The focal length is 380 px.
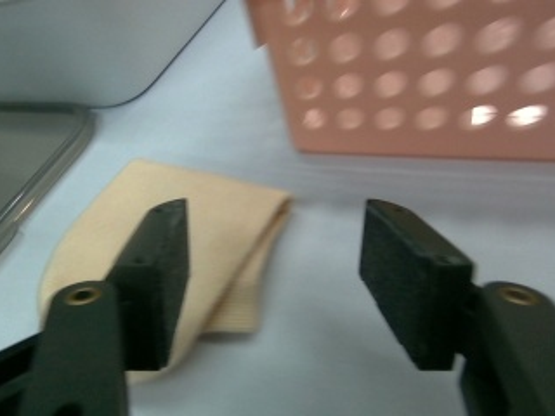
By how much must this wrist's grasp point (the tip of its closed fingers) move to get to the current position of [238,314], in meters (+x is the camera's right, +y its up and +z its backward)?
(-0.012, -0.028, -0.014)

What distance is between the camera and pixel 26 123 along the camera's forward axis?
24.9cm

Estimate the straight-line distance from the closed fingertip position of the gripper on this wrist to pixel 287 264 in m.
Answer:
0.034

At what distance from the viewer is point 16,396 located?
5.7 centimetres

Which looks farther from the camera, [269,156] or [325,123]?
[269,156]

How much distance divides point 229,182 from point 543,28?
0.381ft

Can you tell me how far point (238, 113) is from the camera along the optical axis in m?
0.215

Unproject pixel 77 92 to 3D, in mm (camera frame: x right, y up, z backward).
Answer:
(-134, 77, -240)

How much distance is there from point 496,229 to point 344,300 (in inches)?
2.37

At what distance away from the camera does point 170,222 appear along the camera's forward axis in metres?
0.086

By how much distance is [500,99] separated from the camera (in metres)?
0.136

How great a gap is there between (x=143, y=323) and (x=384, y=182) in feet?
0.395

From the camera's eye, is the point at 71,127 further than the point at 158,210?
Yes

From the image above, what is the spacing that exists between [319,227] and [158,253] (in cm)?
9.0

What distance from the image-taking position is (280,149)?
7.40 inches

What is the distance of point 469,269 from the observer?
0.229ft

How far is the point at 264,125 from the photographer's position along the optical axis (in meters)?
0.203

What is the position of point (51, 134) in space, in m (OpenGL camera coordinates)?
(-0.148, 0.048, -0.233)

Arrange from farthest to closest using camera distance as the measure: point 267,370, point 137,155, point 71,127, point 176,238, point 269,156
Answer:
point 71,127 → point 137,155 → point 269,156 → point 267,370 → point 176,238

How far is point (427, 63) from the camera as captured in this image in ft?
0.433

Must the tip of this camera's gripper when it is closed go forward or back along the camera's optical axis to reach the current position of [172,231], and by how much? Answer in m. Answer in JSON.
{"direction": "back", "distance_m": 0.030}

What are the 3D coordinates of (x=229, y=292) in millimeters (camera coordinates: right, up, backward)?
(-17, -29, -130)

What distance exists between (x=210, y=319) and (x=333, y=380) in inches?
1.71

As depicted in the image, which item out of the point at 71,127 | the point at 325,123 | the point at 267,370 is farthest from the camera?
the point at 71,127

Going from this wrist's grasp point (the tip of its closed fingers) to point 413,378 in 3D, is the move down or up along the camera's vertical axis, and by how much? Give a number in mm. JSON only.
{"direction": "down", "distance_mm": 41}

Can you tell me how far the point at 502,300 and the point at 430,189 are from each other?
9.5 centimetres
